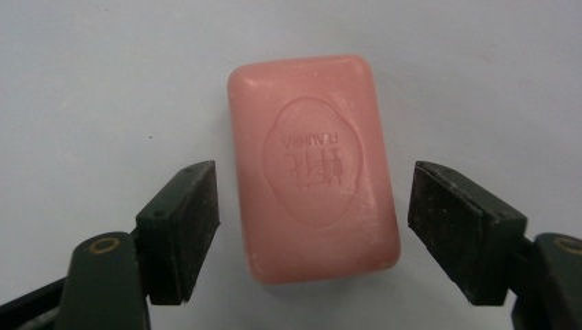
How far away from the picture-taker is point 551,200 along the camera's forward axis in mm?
122

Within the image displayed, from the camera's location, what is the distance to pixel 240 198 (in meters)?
0.10

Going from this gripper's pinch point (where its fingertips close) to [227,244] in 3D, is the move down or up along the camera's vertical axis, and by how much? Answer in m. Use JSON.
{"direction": "down", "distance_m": 0.026}

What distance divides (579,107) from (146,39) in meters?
0.19

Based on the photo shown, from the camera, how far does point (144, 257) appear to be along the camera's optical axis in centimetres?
6.4

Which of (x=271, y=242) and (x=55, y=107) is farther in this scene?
(x=55, y=107)

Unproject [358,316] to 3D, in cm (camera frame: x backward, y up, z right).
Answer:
(-11.7, -6.0, 2.7)

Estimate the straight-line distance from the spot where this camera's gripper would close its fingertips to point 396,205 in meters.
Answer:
0.04

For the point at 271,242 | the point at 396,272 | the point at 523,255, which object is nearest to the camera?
the point at 523,255

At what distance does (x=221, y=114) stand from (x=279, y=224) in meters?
0.06

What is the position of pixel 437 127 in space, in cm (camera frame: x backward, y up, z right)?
(-12.6, 1.6, 6.2)

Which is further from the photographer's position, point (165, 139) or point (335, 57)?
point (165, 139)

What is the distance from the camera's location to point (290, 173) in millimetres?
97

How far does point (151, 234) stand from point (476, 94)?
13.5 centimetres

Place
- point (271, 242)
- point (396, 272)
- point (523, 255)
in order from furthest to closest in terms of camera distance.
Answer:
point (396, 272)
point (271, 242)
point (523, 255)

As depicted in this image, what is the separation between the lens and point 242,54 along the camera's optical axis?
13.1 cm

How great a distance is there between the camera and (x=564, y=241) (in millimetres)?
62

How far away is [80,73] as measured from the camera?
0.13 metres

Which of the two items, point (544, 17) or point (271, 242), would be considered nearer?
point (271, 242)

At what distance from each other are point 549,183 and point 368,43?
0.10m

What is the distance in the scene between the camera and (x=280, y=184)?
97mm

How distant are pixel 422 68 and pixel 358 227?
0.08 m

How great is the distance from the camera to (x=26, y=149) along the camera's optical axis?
126 mm

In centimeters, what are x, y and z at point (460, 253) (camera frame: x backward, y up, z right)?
(-7.3, -2.2, 4.2)

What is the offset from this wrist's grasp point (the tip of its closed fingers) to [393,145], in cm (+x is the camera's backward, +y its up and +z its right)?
(-1.3, 1.5, 3.4)

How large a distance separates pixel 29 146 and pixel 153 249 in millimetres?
106

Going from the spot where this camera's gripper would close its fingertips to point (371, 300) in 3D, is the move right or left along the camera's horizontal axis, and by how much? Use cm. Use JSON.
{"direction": "right", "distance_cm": 2.3}
